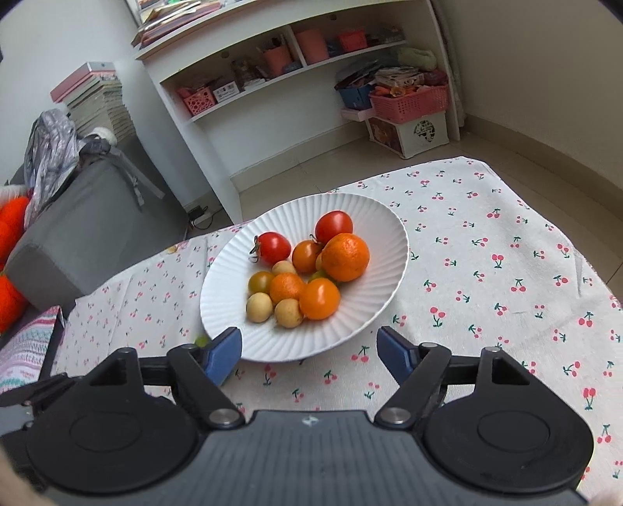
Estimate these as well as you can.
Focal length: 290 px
Between pixel (411,412) and pixel (424,66), how far is it in cm? Number only.
=> 118.7
Give an estimate of the distance between pixel (511,60) and pixel (465,142). Give it in cm. Number only.
=> 43.6
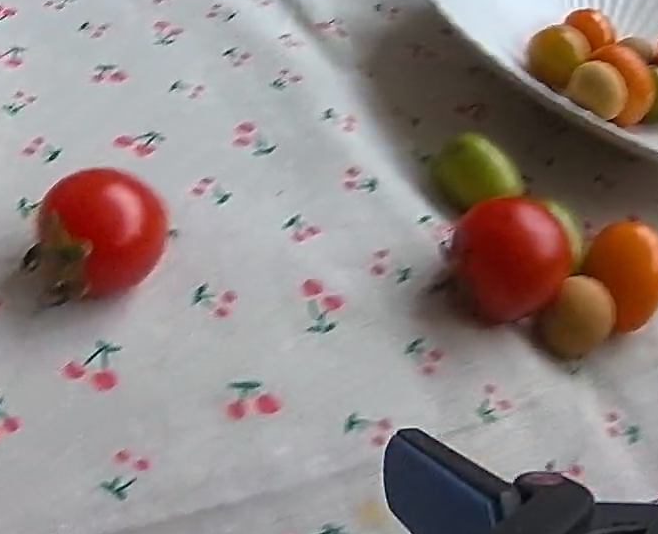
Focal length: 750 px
Between pixel (94,415) and pixel (468,488), how far is it in cm? Number only.
=> 11.0
Give an estimate of the distance between pixel (339,250) and pixel (474,401). Give it in cm. Number only.
=> 6.6
